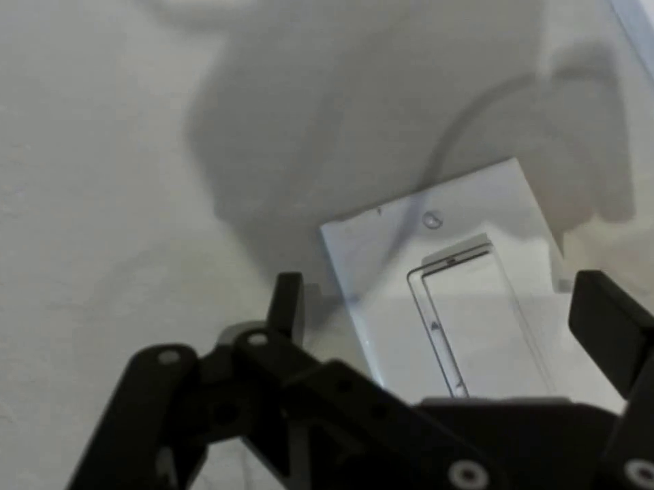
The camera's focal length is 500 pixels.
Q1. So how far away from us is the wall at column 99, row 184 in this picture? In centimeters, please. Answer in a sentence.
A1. The wall at column 99, row 184 has a depth from the camera of 19.0 cm.

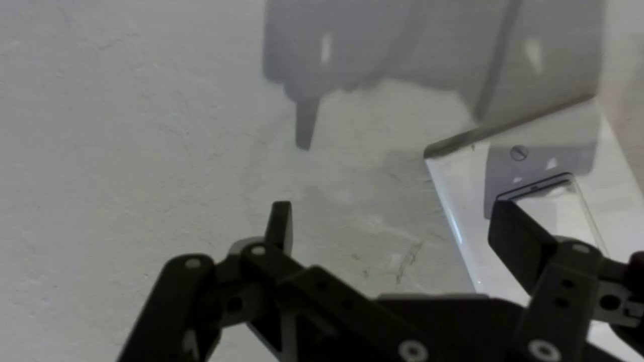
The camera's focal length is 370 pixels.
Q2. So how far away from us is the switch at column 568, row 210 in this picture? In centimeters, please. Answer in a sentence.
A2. The switch at column 568, row 210 has a depth from the camera of 15.4 cm.

